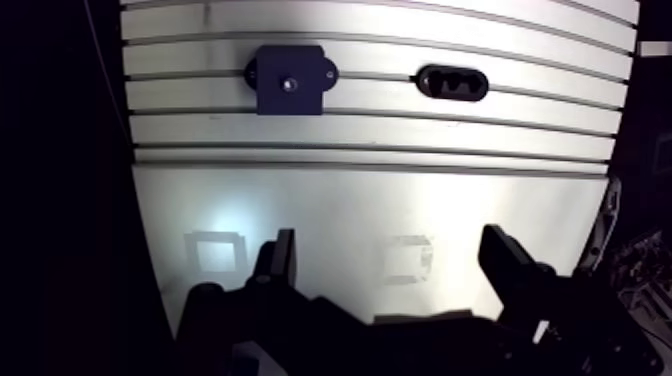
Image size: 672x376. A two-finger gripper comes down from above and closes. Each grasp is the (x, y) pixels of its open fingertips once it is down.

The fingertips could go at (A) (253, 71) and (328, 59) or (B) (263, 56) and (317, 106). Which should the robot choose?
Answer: A

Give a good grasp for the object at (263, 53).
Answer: [[252, 77], [328, 80]]

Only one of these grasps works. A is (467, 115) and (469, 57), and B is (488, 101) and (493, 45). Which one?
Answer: A

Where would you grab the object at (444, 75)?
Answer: [[454, 106], [457, 65]]

